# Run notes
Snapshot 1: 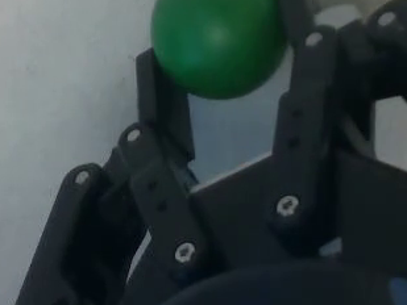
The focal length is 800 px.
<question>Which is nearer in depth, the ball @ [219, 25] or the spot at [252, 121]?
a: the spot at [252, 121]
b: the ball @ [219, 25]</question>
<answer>b: the ball @ [219, 25]</answer>
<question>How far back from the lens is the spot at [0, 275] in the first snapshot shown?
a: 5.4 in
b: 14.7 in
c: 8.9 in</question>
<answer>b: 14.7 in</answer>
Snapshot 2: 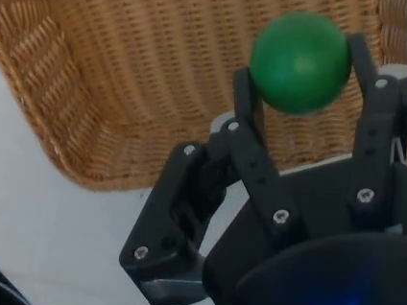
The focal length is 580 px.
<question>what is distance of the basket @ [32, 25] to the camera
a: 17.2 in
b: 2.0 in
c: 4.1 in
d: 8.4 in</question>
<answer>a: 17.2 in</answer>
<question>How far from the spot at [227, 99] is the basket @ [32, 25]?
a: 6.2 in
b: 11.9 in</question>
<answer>a: 6.2 in</answer>
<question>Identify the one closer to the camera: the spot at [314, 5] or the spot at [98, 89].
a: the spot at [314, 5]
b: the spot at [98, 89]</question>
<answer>a: the spot at [314, 5]</answer>
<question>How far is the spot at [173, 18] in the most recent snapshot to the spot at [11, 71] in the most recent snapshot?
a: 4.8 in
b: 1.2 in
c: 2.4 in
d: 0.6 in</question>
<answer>a: 4.8 in</answer>
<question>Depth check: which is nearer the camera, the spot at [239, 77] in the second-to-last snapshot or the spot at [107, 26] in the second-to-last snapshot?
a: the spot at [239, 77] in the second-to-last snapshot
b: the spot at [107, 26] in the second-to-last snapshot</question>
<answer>a: the spot at [239, 77] in the second-to-last snapshot</answer>
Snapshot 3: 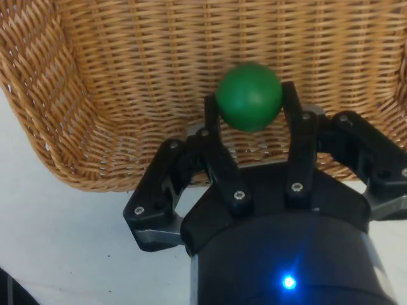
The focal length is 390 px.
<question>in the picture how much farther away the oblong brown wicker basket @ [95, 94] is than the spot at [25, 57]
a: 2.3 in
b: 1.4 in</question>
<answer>a: 2.3 in</answer>
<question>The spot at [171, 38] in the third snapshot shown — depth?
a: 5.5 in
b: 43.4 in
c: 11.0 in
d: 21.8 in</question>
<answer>c: 11.0 in</answer>
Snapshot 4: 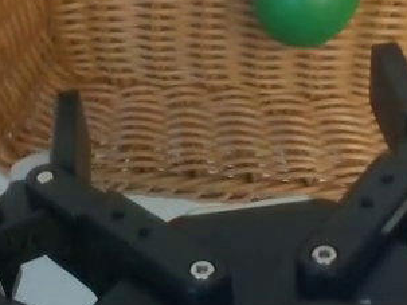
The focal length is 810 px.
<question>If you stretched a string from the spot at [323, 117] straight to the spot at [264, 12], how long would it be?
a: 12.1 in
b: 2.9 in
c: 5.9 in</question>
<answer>b: 2.9 in</answer>
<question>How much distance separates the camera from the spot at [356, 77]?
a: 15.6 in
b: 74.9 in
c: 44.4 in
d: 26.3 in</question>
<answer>a: 15.6 in</answer>
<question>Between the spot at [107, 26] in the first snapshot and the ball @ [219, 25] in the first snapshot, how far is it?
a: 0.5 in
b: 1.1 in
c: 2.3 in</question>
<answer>c: 2.3 in</answer>
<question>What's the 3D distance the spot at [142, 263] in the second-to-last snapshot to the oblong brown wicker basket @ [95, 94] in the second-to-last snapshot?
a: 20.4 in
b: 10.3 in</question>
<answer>b: 10.3 in</answer>
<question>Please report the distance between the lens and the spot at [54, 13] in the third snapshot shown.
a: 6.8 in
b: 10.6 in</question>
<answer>b: 10.6 in</answer>
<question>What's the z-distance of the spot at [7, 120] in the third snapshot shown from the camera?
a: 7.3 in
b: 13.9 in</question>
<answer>b: 13.9 in</answer>
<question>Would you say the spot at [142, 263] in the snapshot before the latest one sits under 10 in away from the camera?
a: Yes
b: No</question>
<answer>b: No</answer>
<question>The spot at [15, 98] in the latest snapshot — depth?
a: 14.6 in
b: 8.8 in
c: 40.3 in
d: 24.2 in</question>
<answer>a: 14.6 in</answer>
